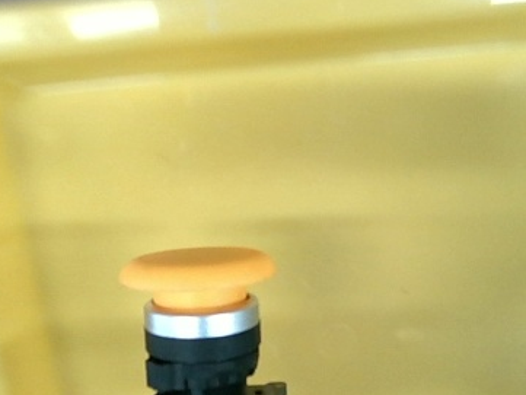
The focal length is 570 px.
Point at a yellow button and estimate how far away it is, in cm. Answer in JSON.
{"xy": [198, 276], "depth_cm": 14.0}
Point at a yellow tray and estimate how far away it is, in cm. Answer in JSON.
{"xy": [364, 120], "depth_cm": 20.4}
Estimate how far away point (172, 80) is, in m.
0.20
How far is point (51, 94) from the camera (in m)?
0.20
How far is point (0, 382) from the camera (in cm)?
20.0
